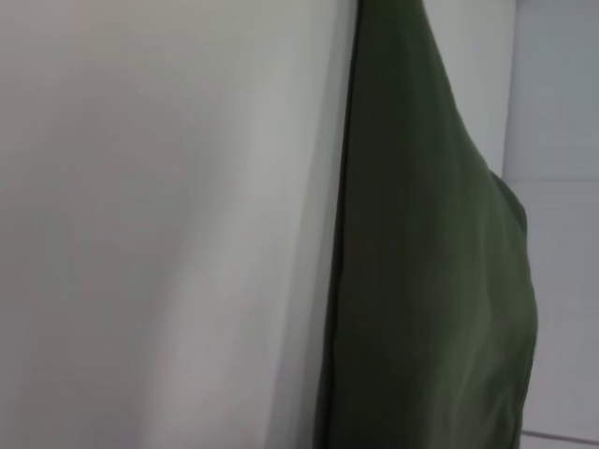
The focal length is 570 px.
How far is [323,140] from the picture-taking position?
21.6cm

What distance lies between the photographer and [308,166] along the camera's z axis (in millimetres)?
205

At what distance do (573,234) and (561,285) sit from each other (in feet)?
0.259

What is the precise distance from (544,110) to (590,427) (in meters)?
0.480

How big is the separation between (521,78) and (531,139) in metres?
0.124

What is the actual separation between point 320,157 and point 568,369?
2.127 ft

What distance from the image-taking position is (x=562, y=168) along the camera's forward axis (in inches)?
33.61

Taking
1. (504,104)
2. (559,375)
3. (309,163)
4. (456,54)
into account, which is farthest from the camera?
(504,104)

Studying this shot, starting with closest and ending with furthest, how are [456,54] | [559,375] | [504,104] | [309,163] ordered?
[309,163] → [456,54] → [559,375] → [504,104]

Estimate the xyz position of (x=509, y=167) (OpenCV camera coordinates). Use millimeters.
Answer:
(335, -94, 891)

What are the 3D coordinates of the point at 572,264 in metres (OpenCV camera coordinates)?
(0.381, 0.049, 0.786)

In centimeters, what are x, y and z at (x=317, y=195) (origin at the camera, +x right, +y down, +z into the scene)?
(0.9, -1.3, 21.3)

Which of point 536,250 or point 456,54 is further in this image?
point 536,250

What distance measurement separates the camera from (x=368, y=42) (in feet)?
0.777

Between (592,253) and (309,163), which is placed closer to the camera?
(309,163)

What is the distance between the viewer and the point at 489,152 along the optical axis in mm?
727

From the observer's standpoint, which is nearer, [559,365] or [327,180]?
[327,180]

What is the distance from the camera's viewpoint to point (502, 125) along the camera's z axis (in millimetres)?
853

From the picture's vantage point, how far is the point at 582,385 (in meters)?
0.714

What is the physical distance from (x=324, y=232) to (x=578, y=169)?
74.8 centimetres

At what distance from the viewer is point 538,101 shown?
920 millimetres

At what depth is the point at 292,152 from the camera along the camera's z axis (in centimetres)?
19.3

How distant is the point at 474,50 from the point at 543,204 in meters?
0.363
